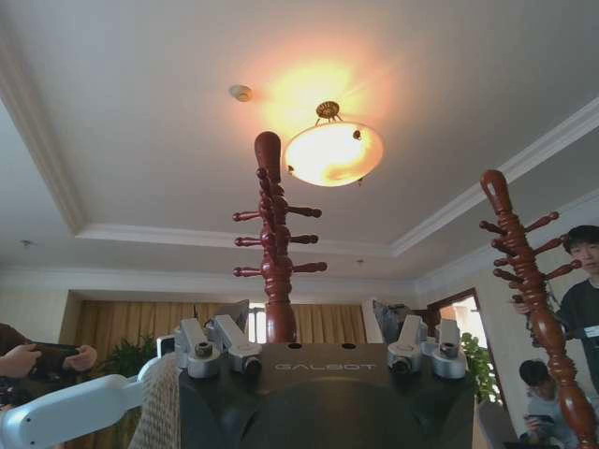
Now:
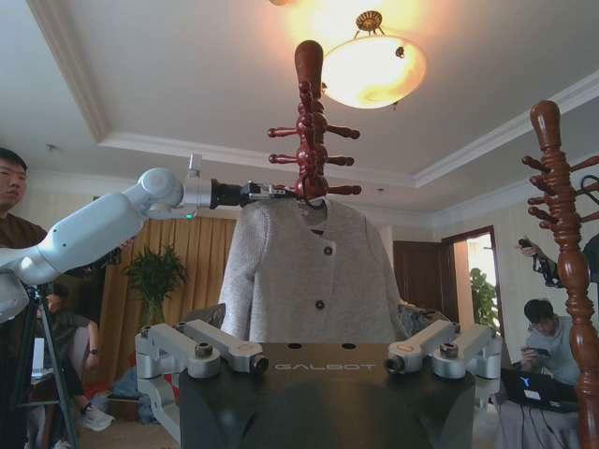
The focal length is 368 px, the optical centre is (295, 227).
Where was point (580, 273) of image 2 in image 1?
[555, 332]
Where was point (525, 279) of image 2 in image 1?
[515, 340]
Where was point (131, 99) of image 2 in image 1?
[108, 192]
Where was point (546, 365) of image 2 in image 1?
[553, 433]
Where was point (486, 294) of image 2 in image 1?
[481, 359]
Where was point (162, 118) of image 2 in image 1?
[139, 207]
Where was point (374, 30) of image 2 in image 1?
[333, 117]
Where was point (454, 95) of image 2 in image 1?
[415, 168]
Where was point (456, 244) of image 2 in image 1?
[442, 310]
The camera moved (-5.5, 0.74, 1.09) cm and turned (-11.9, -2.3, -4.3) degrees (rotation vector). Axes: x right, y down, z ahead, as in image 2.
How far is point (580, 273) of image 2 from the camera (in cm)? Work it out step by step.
Same point in image 1: (555, 332)
Lens distortion: small
Without the rotation = (555, 332) rotated by (11.9, 2.3, 4.3) degrees = (560, 274)
Disparity in x = 560 - 580 = -20 px
Pixels from centre = 560 - 295 = 265 px
Depth = (focal length * move right - pixels from centre * move ahead) / disparity = (368 * (-5.5) - 265 * 1.09) / (-20) = (-2024 - 288.85) / (-20) = -2312.85 / (-20) = 115.6 cm
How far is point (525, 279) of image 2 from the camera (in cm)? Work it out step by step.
Same point in image 1: (515, 340)
Lens distortion: small
Without the rotation = (515, 340) rotated by (11.9, 2.3, 4.3) degrees = (519, 278)
Disparity in x = 519 - 525 = -6 px, too small to triangulate
Depth: about 400.3 cm
